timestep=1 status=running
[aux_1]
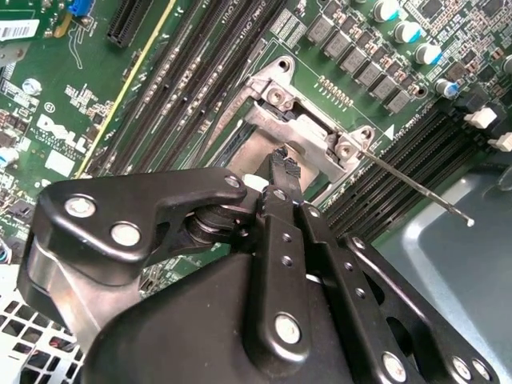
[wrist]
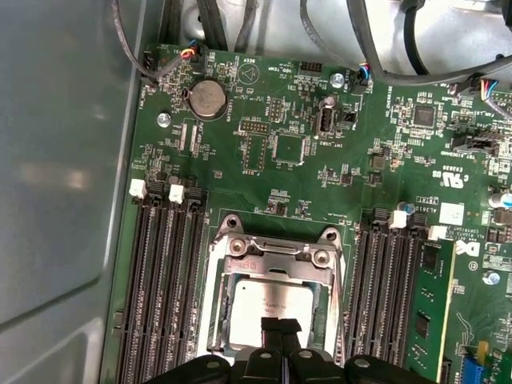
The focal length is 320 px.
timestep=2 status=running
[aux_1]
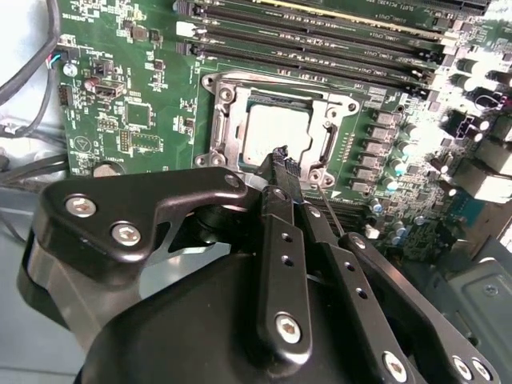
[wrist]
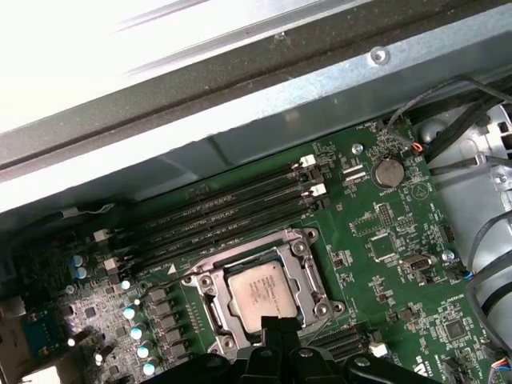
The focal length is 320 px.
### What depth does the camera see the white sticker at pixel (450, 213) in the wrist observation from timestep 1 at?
17.7 cm

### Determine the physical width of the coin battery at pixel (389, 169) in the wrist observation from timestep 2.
2.1 cm

